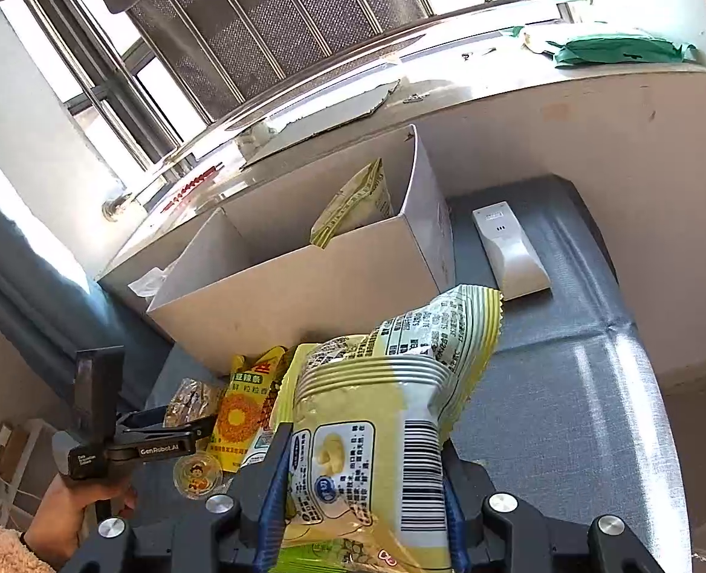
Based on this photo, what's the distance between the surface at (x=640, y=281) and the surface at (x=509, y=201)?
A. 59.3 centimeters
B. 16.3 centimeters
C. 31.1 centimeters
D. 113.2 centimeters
C
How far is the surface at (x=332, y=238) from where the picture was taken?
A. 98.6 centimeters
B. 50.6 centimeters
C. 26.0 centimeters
C
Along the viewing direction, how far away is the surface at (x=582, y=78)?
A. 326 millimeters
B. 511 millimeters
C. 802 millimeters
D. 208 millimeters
A
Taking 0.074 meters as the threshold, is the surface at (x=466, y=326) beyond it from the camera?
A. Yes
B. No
A
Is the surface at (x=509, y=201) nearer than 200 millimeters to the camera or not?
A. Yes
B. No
B
